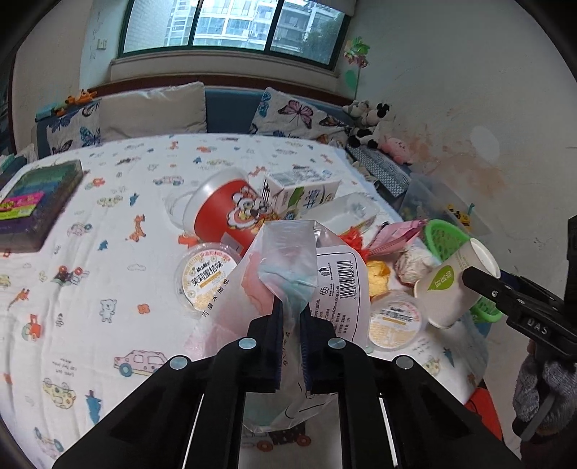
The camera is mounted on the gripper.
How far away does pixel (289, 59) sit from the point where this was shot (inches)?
Approx. 56.9 in
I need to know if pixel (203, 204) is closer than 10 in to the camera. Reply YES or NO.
YES
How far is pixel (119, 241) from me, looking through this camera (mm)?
Approx. 216 mm
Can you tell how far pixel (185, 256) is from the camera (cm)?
Approx. 18.4 cm
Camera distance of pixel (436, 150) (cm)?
Approx. 95.5 cm
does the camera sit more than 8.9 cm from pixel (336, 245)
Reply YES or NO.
YES
